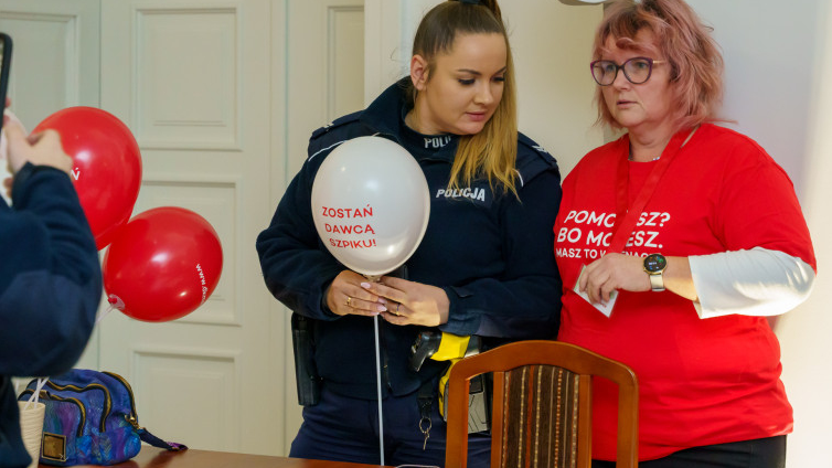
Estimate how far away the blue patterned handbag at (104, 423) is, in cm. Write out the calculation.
Endpoints: (40, 449), (187, 447)
Actual size ≈ 29.2 cm
Size in pixels = √((187 - 40)² + (449 - 447)²) = 147 px
Focal length ≈ 1160 px
Distance = focal length × actual size / size in pixels = 1160 × 29.2 / 147 = 230.4 cm
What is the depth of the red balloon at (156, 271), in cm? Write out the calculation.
Endpoints: (103, 265), (223, 265)
Actual size ≈ 25.3 cm
Size in pixels = 223 - 103 = 120 px
Distance = focal length × actual size / size in pixels = 1160 × 25.3 / 120 = 244.6 cm
